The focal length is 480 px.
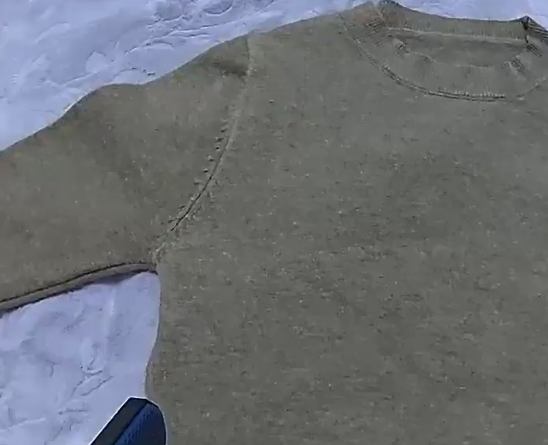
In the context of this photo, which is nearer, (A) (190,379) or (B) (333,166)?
(A) (190,379)

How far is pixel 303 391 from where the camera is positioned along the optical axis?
274 millimetres

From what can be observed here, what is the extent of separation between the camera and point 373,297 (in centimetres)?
29.1

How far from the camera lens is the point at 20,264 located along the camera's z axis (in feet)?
1.096

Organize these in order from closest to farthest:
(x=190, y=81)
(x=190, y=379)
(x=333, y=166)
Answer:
(x=190, y=379) → (x=333, y=166) → (x=190, y=81)

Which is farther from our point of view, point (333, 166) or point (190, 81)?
point (190, 81)

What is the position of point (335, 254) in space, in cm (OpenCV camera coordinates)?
(3.9, 2.0, 30.3)

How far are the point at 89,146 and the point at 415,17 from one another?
283 mm

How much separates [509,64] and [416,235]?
175 mm

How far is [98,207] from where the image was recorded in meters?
0.346

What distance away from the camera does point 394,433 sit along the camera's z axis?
0.256 m

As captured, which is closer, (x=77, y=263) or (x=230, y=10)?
(x=77, y=263)

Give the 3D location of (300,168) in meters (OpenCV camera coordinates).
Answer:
(0.018, -0.036, 0.329)

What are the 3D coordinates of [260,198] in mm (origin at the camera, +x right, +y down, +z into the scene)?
(-9, -16, 324)

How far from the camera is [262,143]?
0.341m

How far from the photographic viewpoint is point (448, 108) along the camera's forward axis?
336mm

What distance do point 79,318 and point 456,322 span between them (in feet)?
0.828

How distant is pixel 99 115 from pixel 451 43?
28.5 centimetres

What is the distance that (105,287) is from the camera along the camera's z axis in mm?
325

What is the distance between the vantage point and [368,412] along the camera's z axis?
264mm

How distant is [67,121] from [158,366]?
215 mm

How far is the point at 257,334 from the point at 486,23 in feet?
1.034

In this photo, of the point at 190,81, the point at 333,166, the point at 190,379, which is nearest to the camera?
the point at 190,379
